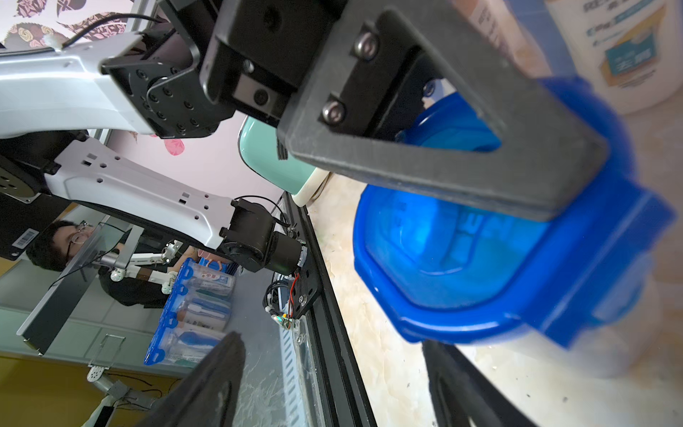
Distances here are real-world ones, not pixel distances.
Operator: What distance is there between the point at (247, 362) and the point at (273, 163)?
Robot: It's about 36.1 centimeters.
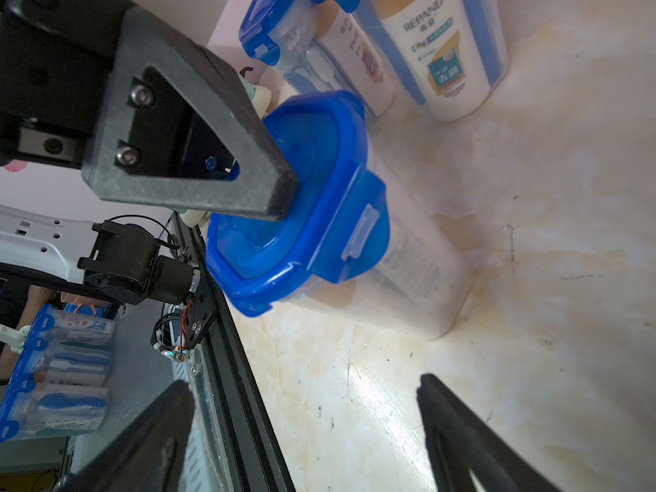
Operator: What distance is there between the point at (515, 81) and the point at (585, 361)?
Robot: It's about 18.6 centimeters.
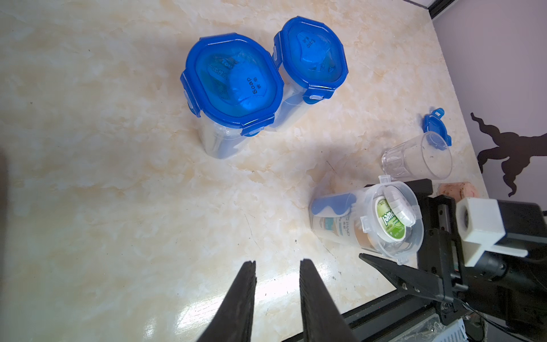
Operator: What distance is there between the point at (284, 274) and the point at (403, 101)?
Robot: It's about 47.6 centimeters.
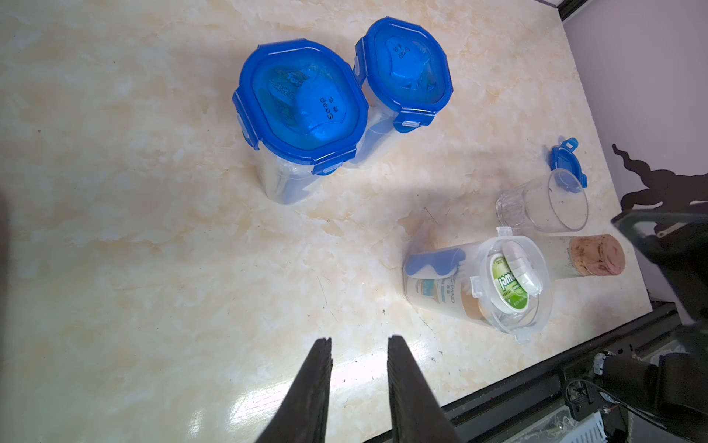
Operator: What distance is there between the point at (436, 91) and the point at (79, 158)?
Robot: It's about 32.7 centimeters.
